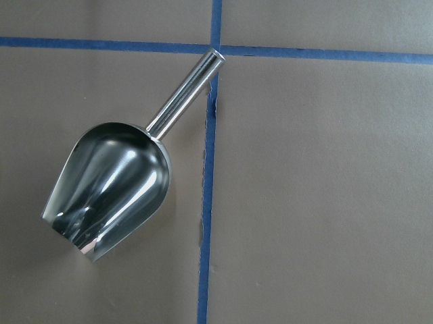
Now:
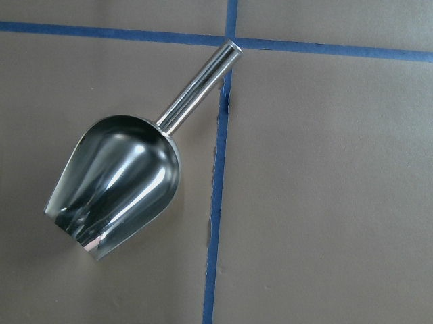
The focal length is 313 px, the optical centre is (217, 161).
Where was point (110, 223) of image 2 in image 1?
[105, 225]
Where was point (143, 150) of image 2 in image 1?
[134, 155]
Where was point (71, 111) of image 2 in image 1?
[65, 120]
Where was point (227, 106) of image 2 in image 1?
[214, 111]
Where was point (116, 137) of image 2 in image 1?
[108, 143]
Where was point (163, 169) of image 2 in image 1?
[154, 172]
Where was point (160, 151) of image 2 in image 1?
[150, 155]
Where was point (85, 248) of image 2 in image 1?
[82, 251]
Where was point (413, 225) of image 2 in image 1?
[397, 219]
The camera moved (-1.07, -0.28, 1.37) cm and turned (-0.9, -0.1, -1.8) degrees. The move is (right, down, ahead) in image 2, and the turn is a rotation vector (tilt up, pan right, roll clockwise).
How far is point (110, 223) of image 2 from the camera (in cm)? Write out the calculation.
Same point in image 1: (105, 225)
Lens distortion: small
Without the rotation = (105, 225) rotated by (0.9, 0.1, 1.8) degrees = (104, 216)
Disparity in y = 216 − 223 = -7 px, too small to triangulate
Depth ≈ 29.3 cm
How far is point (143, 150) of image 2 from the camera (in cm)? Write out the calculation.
Same point in image 1: (134, 155)
Lens distortion: small
Without the rotation = (134, 155) rotated by (0.9, 0.1, 1.8) degrees = (135, 147)
Disparity in x = 135 − 143 = -8 px, too small to triangulate
Depth ≈ 28.0 cm
